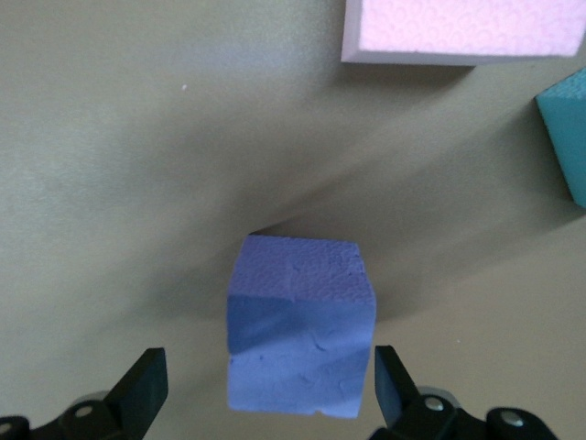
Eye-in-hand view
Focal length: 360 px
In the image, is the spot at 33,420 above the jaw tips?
No
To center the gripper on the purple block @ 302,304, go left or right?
Right
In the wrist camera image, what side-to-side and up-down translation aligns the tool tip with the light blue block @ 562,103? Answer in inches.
Right: 4.6 inches and up: 4.3 inches
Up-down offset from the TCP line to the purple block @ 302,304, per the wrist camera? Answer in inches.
Up: 1.2 inches
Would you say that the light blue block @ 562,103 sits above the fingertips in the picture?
Yes
